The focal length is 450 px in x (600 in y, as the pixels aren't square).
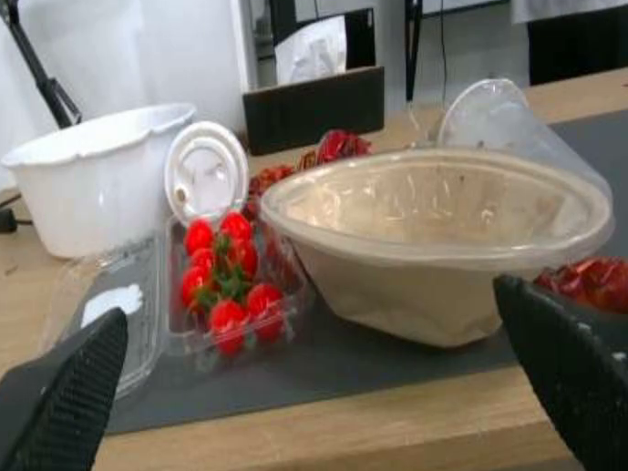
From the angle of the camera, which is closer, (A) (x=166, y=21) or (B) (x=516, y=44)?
(A) (x=166, y=21)

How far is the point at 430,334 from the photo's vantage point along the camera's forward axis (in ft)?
0.829

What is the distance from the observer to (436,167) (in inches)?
12.78

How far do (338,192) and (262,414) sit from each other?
15.1 cm

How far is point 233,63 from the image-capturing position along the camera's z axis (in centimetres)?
73.6

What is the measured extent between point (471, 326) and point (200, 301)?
6.98 inches

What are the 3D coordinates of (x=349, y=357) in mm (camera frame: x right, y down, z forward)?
(21, 55, 264)

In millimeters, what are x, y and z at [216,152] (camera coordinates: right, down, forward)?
(-96, -61, 434)

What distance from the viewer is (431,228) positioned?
1.017 ft

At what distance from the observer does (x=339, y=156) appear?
470mm

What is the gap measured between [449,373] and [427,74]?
283.9cm

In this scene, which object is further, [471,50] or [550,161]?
[471,50]

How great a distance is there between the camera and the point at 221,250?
33.8cm

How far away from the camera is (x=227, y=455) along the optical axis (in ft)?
0.698

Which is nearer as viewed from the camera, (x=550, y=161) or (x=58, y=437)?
(x=58, y=437)

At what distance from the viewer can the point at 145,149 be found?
1.404 ft

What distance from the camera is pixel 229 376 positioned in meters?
0.261

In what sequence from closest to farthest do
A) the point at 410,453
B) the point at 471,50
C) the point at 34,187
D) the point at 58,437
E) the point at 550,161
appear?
the point at 58,437, the point at 410,453, the point at 550,161, the point at 34,187, the point at 471,50

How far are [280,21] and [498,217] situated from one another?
0.744 metres

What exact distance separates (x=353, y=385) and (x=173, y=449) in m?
0.100

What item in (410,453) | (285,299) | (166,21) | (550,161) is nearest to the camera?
(410,453)

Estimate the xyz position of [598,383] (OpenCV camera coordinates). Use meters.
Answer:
(0.051, 0.020, 0.083)

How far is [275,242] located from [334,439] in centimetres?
14.6
